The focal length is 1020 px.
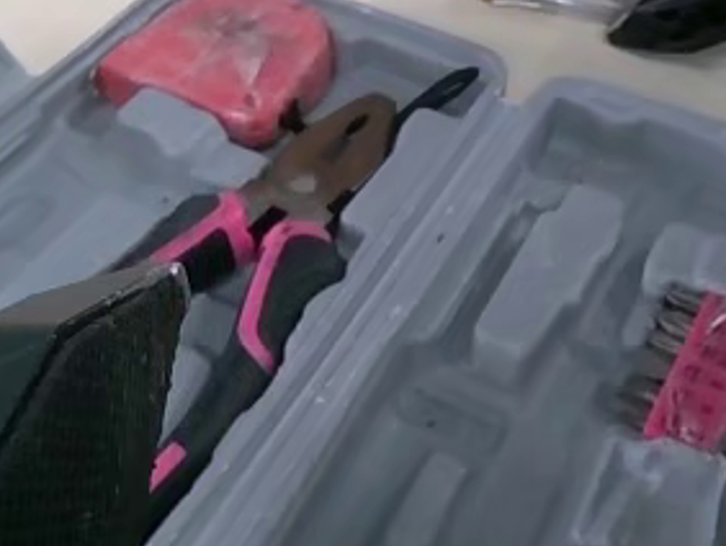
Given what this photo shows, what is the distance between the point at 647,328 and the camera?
0.823ft

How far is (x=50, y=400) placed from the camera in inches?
2.85

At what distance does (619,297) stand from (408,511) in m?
0.079

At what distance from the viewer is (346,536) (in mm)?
216

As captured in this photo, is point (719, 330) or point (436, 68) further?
point (436, 68)

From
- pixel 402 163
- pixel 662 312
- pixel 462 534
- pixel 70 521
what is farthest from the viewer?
pixel 402 163

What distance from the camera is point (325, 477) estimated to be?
0.222 metres

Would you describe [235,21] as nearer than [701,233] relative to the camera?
No

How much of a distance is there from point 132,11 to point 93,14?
0.119ft

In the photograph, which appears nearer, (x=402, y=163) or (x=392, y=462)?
(x=392, y=462)

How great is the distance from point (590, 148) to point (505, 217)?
41 mm

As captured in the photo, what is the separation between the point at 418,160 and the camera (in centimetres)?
28.3

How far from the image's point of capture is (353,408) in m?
0.230

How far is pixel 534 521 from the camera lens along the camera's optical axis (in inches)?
8.72

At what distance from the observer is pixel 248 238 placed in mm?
267

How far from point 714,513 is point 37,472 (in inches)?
6.83

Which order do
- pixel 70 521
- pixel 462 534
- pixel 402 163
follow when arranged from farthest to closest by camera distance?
pixel 402 163, pixel 462 534, pixel 70 521

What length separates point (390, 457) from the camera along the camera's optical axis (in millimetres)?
229

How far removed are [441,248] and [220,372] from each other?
0.063 meters

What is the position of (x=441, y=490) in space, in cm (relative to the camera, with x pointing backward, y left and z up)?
(-22.6, -1.7, -4.7)

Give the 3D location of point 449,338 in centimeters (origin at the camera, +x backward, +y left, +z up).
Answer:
(-24.8, -2.1, -1.5)

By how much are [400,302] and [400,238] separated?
2.2 centimetres

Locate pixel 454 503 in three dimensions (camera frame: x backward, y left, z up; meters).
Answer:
(-0.224, -0.020, -0.050)
